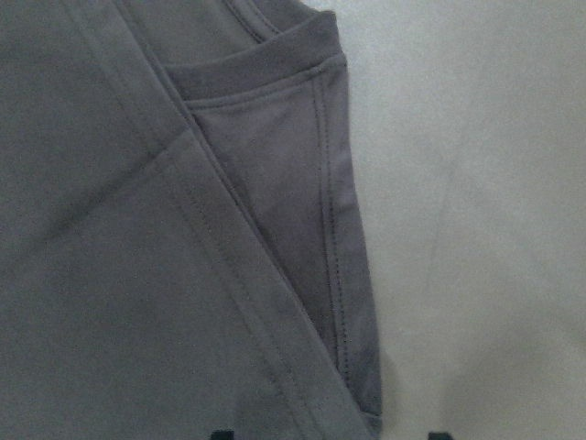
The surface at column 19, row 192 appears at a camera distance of 183mm.
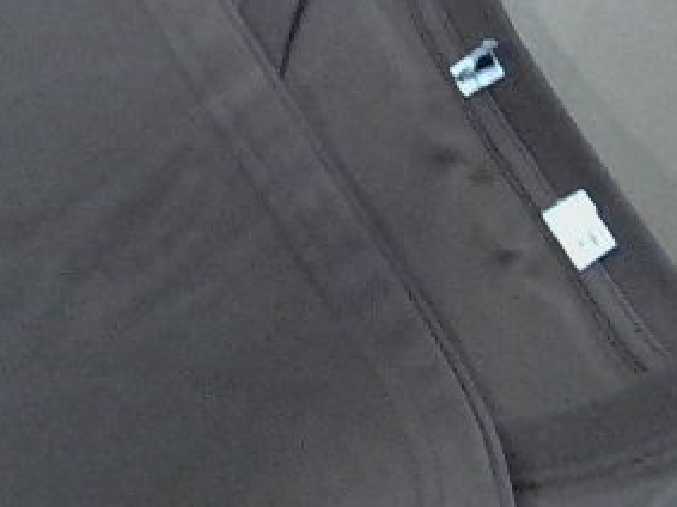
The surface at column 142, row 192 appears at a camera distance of 323mm.
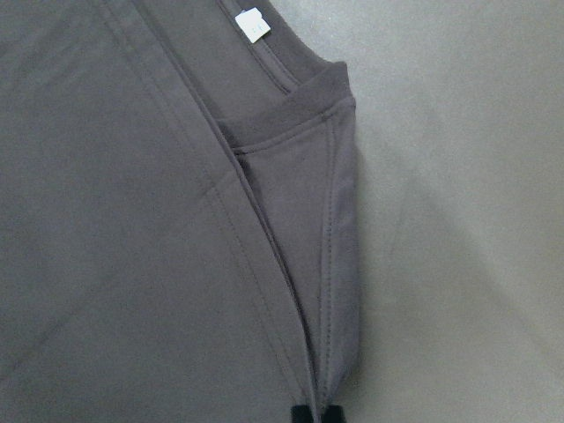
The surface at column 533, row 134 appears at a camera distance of 195mm.
